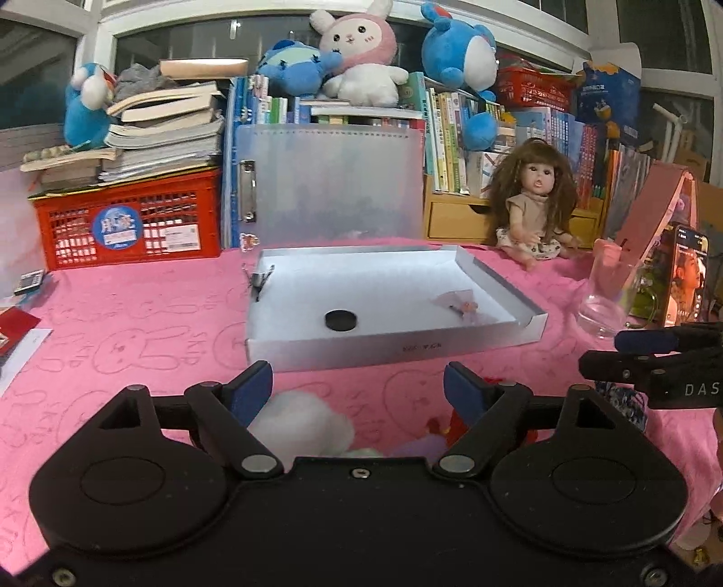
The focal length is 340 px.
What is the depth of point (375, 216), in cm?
59.4
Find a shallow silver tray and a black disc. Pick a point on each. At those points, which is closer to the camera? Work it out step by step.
Shallow silver tray: at (398, 350), depth ≈ 29.5 cm
Black disc: at (340, 319), depth ≈ 35.8 cm
Depths: 29.5 < 35.8
Closer to the camera: shallow silver tray
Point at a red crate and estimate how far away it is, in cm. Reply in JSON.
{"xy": [127, 226], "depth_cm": 47.8}
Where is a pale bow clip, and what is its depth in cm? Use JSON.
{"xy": [466, 309], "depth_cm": 37.1}
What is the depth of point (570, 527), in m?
0.036
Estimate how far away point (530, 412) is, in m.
0.082
